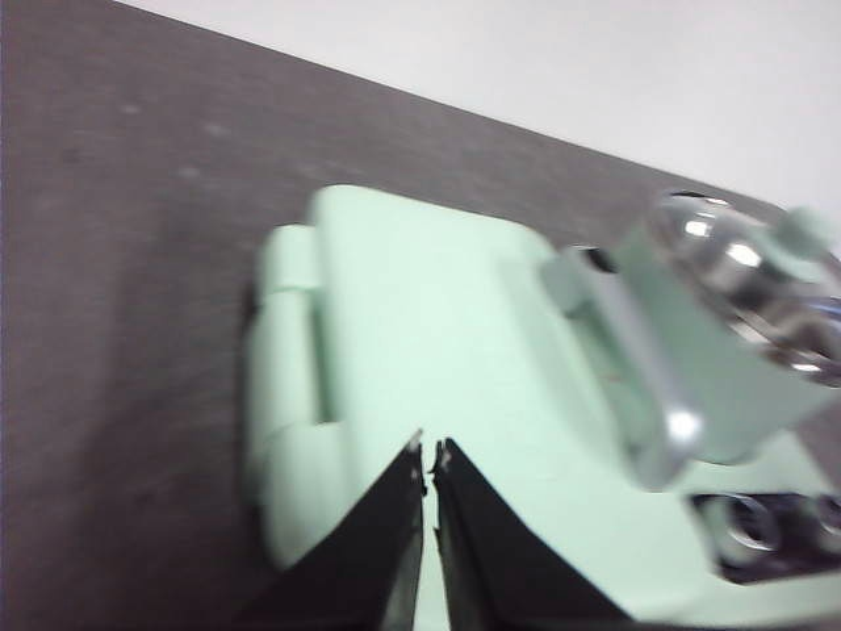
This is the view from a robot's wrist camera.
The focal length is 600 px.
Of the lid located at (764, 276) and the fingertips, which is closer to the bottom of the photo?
The fingertips.
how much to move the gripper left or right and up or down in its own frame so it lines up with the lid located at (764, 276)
Right by 18.9 cm / down by 2.7 cm.
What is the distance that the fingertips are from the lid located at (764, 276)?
29.3 cm.
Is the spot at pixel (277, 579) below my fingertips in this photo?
Yes.
